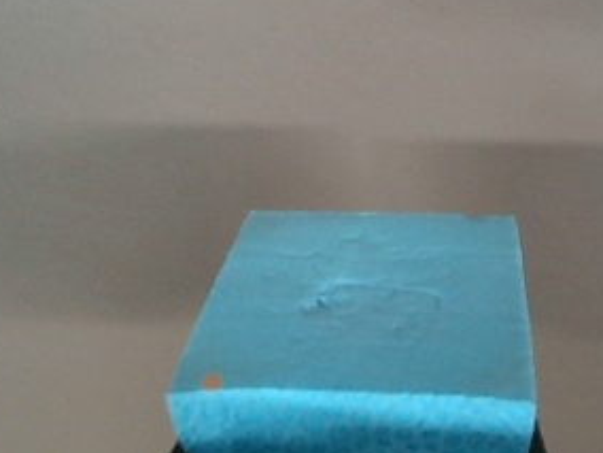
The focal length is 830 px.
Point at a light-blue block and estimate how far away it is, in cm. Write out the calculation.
Position in the image: (355, 388)
Edge pixels: (176, 428), (530, 438)
Size in pixels = sqrt((530 - 176)^2 + (438 - 428)^2) = 354 px
Real size ≈ 5.6 cm
Depth = focal length * real size / size in pixels = 830 * 5.6 / 354 = 13.1 cm
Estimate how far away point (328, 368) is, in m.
0.129
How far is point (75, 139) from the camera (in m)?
0.274
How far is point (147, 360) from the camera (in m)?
0.300
